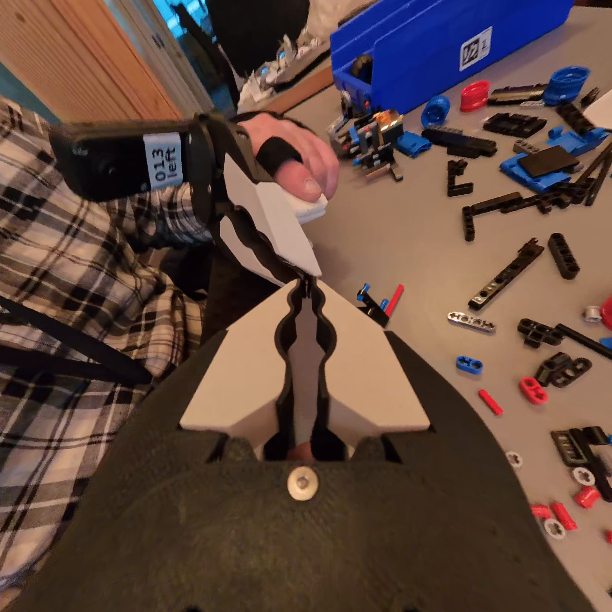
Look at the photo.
Check if point (285, 145) is closer to camera than point (37, 33).
Answer:
Yes.
Check if point (198, 101) is closer to camera than point (348, 80).
Answer:
No.
Check if point (499, 331) is closer to camera than point (348, 33).
Answer:
Yes.
What's the length of the vector from point (582, 297) to point (348, 80)? Tell me briefly.
Answer:
distance from point (582, 297) to point (348, 80) is roughly 47.6 centimetres
Camera-to-point (582, 297) range? Tell me briefly.
Answer:
The image puts point (582, 297) at a depth of 17.1 centimetres.
Any idea how far point (37, 33) is from point (499, 331)? Answer in a sentence.
Answer:
The direct distance between point (37, 33) and point (499, 331) works out to 81.9 centimetres.
